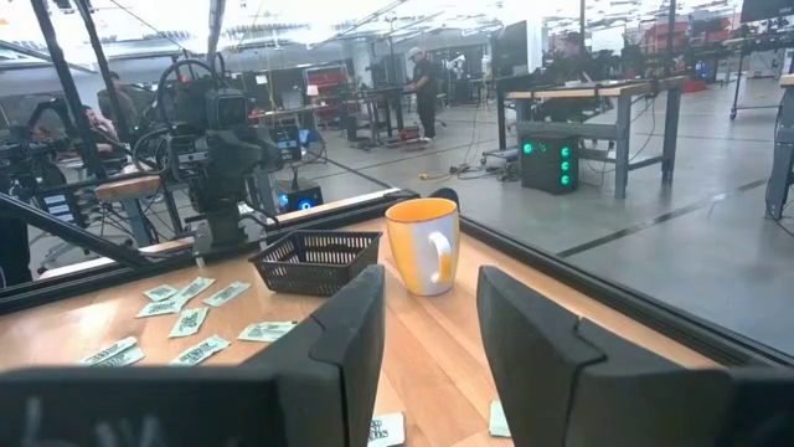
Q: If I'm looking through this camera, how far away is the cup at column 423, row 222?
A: 44.7 cm
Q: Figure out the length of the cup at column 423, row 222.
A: 12.3 cm
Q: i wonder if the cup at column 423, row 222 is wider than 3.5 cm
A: yes
